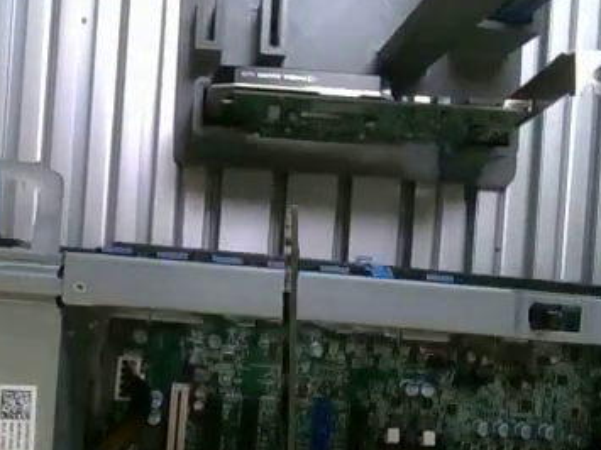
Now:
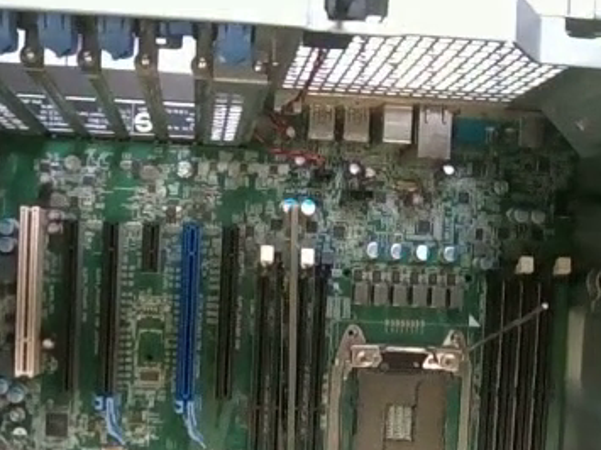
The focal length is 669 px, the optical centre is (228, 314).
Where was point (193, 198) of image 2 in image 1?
[323, 376]
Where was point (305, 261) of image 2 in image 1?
[427, 442]
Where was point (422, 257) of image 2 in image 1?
[525, 435]
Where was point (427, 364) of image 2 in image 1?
out of view
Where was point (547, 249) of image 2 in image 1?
out of view
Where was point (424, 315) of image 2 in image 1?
out of view
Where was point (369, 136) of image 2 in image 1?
hidden
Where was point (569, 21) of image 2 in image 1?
out of view
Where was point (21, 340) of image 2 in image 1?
out of view
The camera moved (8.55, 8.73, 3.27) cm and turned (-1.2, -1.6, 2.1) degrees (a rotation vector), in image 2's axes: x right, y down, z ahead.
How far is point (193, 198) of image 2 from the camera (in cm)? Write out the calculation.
Match in image 1: (323, 376)
Lens distortion: small
Without the rotation = (323, 376) rotated by (1.2, 1.6, -2.1) degrees = (344, 358)
Shift in y = 358 − 198 = 160 px
Pixels from centre = 358 − 314 = 44 px
Depth = (focal length × move down − pixels from centre × move ahead) / shift = (669 × 8.73 − 44 × 3.27) / 160 = (5840.37 − 143.88) / 160 = 5696.49 / 160 = 35.6 cm
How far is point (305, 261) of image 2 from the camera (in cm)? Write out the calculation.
Match in image 1: (427, 442)
Lens distortion: small
Without the rotation = (427, 442) rotated by (1.2, 1.6, -2.1) degrees = (451, 421)
Shift in y = 421 − 261 = 160 px
Pixels from centre = 421 − 314 = 107 px
Depth = (focal length × move down − pixels from centre × move ahead) / shift = (669 × 8.73 − 107 × 3.27) / 160 = (5840.37 − 349.89) / 160 = 5490.48 / 160 = 34.3 cm
